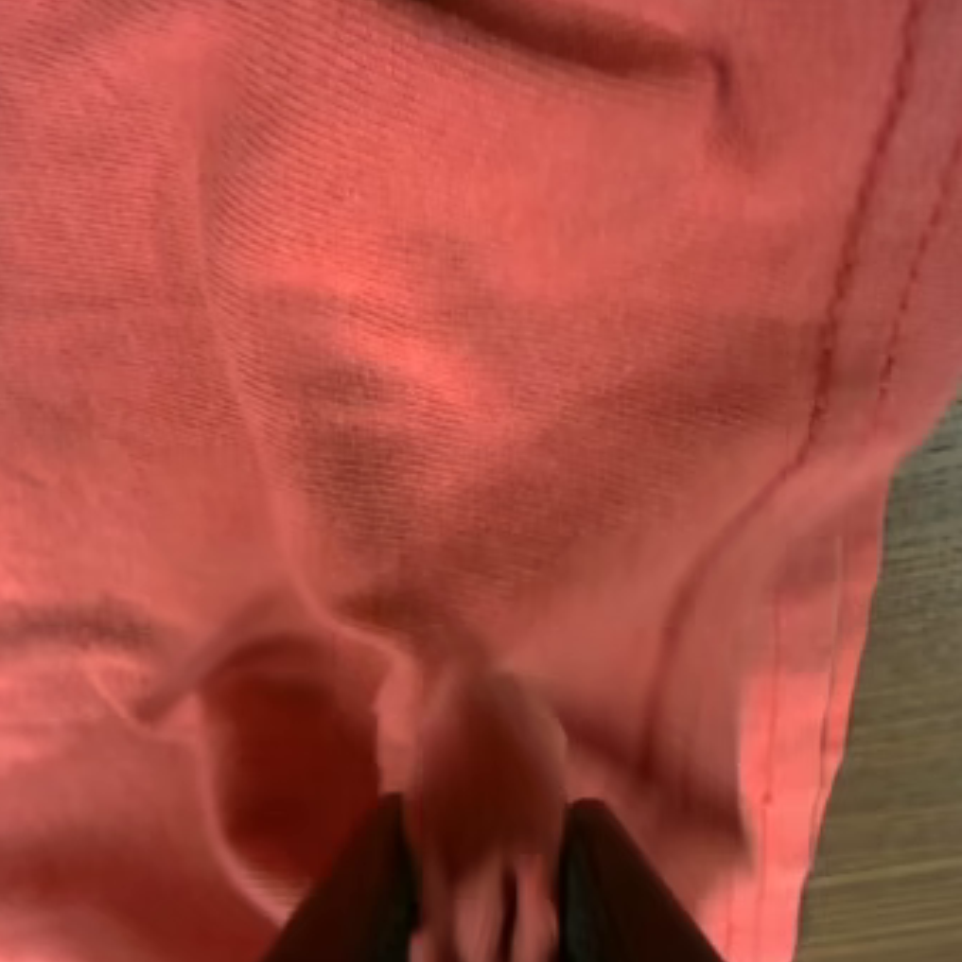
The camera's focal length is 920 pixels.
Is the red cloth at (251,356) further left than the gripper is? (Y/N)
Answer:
Y
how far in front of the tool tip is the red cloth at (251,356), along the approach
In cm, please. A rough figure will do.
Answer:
About 3 centimetres.
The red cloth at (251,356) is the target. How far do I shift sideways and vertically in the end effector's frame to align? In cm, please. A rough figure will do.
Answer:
3 centimetres to the left, then 4 centimetres up.
